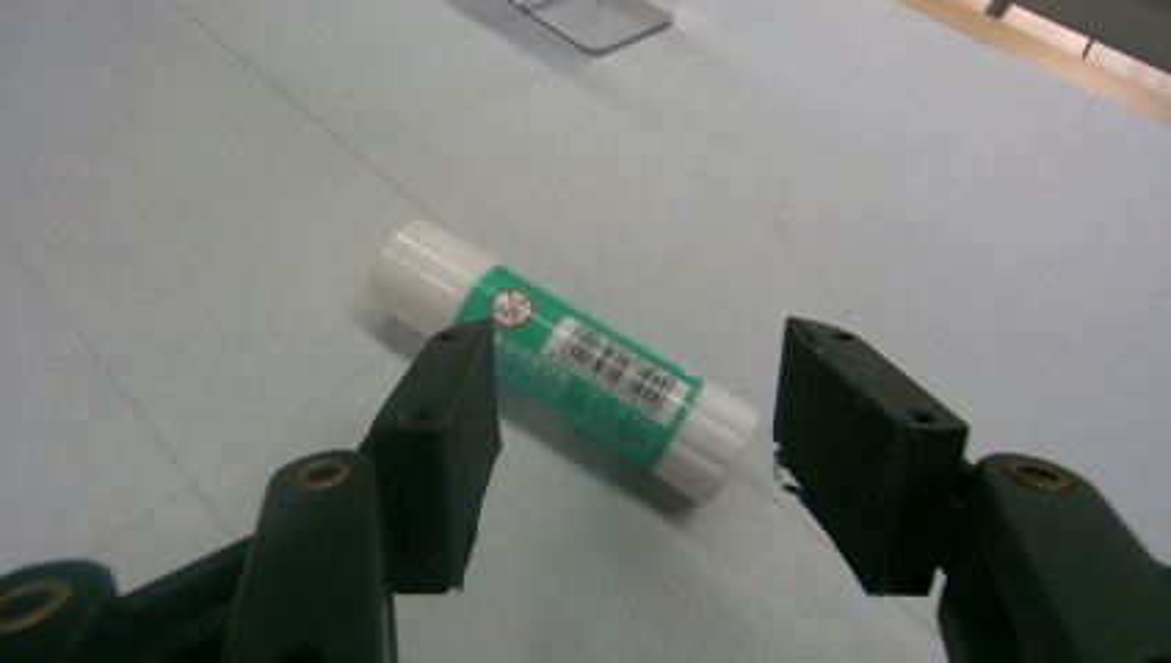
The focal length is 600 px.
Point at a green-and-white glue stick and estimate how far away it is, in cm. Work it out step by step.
Pixel: (564, 363)
Edges: (382, 246), (736, 462)
Apparent size = √((736 - 382)² + (462 - 246)²) = 415 px
True size ≈ 9.7 cm
Depth = focal length · true size / apparent size = 600 · 9.7 / 415 = 14.0 cm
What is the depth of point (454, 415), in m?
0.074
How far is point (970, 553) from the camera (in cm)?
6.6
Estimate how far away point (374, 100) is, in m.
0.217
